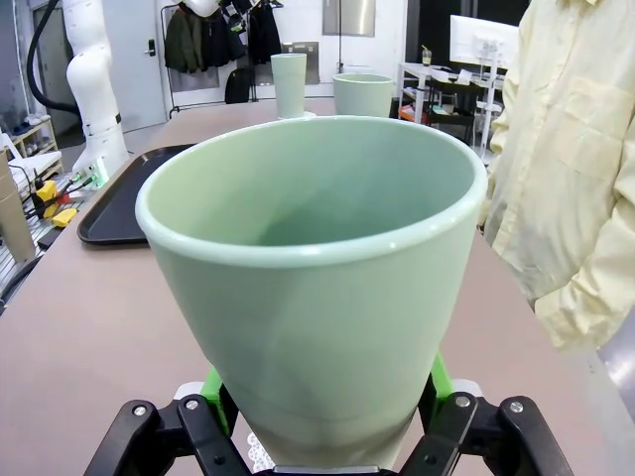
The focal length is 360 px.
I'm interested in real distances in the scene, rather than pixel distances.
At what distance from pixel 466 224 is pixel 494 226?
0.675m

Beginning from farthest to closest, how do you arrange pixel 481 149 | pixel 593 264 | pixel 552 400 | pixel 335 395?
1. pixel 481 149
2. pixel 593 264
3. pixel 552 400
4. pixel 335 395

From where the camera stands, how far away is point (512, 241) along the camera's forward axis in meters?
0.594

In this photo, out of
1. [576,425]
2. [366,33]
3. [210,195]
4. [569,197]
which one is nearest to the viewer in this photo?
[210,195]

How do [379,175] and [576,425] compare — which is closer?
[379,175]

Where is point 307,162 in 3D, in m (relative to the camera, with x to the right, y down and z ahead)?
(-0.004, -0.028, 0.115)

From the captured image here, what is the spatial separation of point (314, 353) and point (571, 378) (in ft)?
0.974

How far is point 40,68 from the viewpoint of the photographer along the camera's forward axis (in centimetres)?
339.9

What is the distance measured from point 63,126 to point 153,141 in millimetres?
4388

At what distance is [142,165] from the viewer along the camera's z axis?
629 mm

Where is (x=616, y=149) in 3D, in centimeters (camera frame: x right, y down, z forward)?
(43.5, -14.5, 38.2)

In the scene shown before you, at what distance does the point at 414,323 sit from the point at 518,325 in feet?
0.951

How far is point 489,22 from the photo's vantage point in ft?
7.834

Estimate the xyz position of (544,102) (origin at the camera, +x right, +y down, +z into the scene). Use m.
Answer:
(0.381, -0.246, 0.491)

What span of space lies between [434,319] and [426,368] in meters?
0.023

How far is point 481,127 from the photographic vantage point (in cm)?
288.0

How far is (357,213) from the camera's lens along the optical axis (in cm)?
12.0

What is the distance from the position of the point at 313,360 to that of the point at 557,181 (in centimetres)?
58.2

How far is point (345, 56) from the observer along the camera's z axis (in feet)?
12.424

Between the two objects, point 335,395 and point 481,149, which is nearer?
point 335,395

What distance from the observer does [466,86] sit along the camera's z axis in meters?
2.583

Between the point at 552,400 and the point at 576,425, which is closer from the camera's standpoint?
the point at 576,425

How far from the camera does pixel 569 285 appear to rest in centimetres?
47.9
